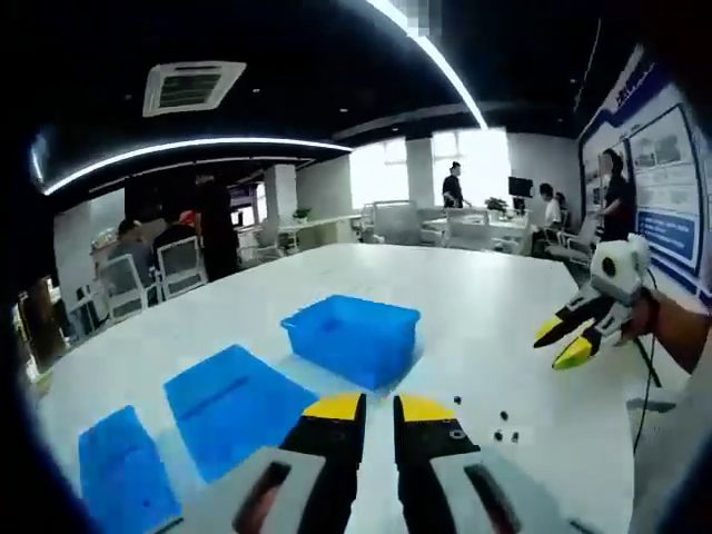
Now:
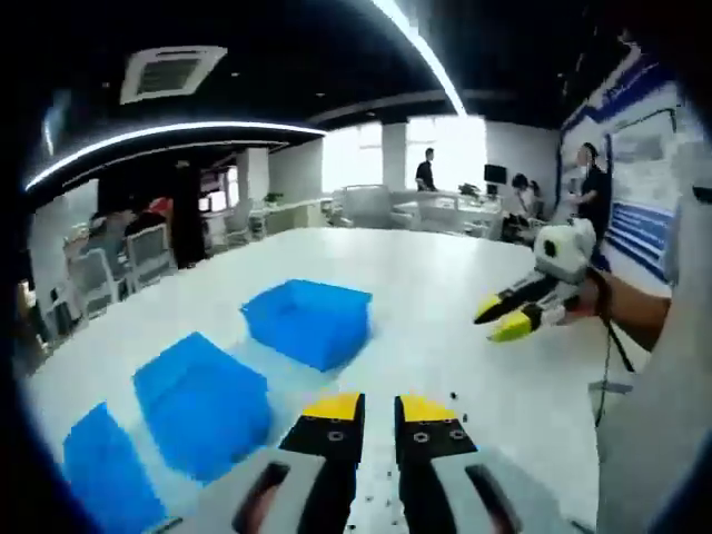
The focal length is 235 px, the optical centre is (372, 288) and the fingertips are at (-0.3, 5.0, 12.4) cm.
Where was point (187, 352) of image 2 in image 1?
[227, 364]
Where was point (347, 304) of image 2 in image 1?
[395, 321]
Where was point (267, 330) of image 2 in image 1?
[311, 346]
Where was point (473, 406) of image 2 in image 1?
[525, 426]
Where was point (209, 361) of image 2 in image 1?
[251, 374]
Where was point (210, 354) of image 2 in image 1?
[253, 367]
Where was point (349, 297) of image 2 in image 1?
[397, 315]
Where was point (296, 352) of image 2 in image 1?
[343, 369]
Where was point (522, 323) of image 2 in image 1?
[583, 349]
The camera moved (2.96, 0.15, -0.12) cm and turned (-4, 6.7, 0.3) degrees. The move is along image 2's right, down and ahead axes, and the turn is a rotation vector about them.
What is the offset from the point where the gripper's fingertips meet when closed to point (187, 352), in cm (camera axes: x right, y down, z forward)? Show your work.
In image 1: (227, 364)
Lens distortion: too large to triangulate
Estimated depth: about 23.1 cm
Right of the camera: about -24.6 cm
Down from the camera: about 8.4 cm
From the fingertips = (right, down, depth) - fingertips = (-24.6, 8.4, 23.1) - (-0.3, 5.0, 12.4) = (-24.3, 3.4, 10.7) cm
Would closing now pinch that exact spot? no
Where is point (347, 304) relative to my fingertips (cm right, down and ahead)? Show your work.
In image 1: (395, 321)
Lens distortion: small
With the camera's turn undone = (395, 321) rotated by (4, -6.7, -0.3) degrees = (367, 304)
Shift in x = 367 - 347 = 20 px
Pixels from centre = 367 - 372 = -5 px
Depth = (focal length * move right - pixels from centre * move ahead) / shift = (235 * 2.96 - (-5) * (-0.12)) / 20 = (695.6 - 0.6) / 20 = 695 / 20 = 34.8 cm
Right of the camera = (x - centre x) * depth / focal length = (347 - 372) * 34.8 / 235 = -3.7 cm
Down from the camera = (y - centre y) * depth / focal length = (304 - 288) * 34.8 / 235 = 2.4 cm
From the fingertips = (right, down, depth) - fingertips = (-3.7, 2.4, 34.8) - (-0.3, 5.0, 12.4) = (-3.4, -2.6, 22.4) cm
Would closing now pinch that exact spot? no
